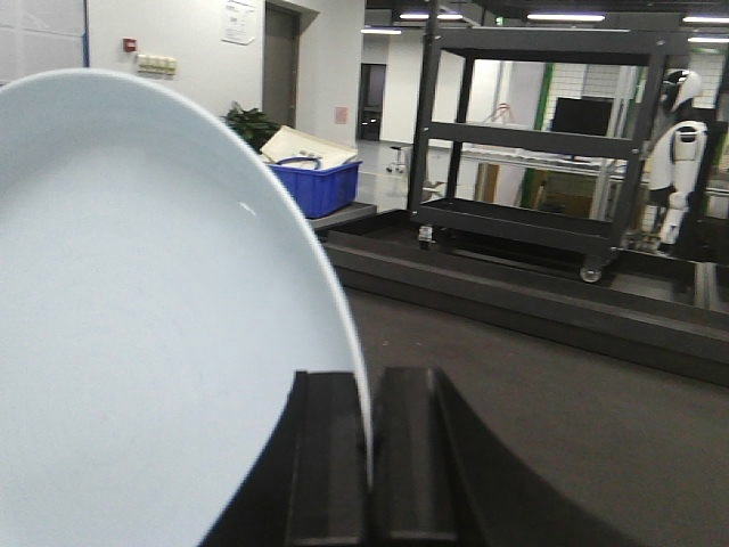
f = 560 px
- Could you check which is nearer to the camera, the blue crate at pixel column 317, row 188 or the point at column 129, row 295?
Options: the point at column 129, row 295 | the blue crate at pixel column 317, row 188
- the point at column 129, row 295
- Find the distance between the point at column 129, row 295 and the blue crate at pixel column 317, row 188.
Options: 1.70 metres | 0.85 metres
- 1.70 metres
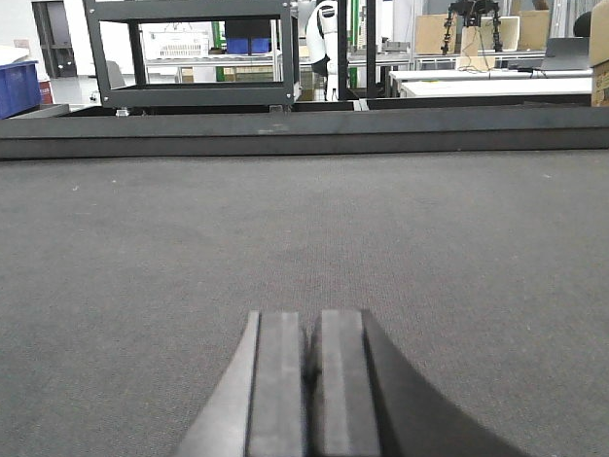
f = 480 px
- Could you check which is nearer to the camera, the black-framed rack at pixel column 191, row 92 or the raised dark bar at pixel column 306, row 131?
Options: the raised dark bar | the black-framed rack
- the raised dark bar
- Find the distance between the point at column 66, row 129 and the raised dark bar at pixel column 306, row 131.
Options: 0.25 metres | 0.49 metres | 0.97 metres | 1.91 metres
- 0.49 metres
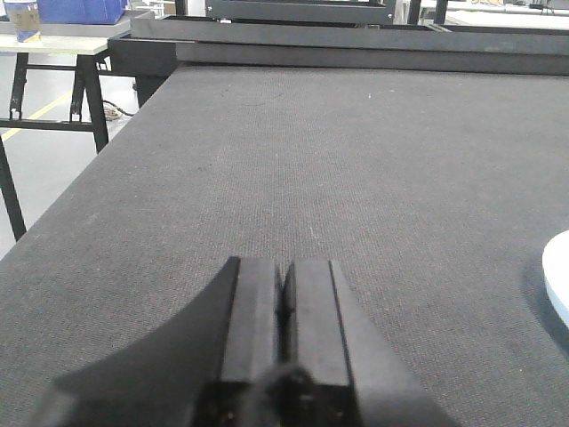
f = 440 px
- Could you check which is nearer to the camera, the side table at pixel column 53, row 45 or the point at column 372, row 181?
Options: the side table at pixel column 53, row 45 | the point at column 372, row 181
- the point at column 372, row 181
- Find the distance between the side table at pixel column 53, row 45 and the point at column 28, row 248.
Options: 1.23 metres | 2.02 metres
- 1.23 metres
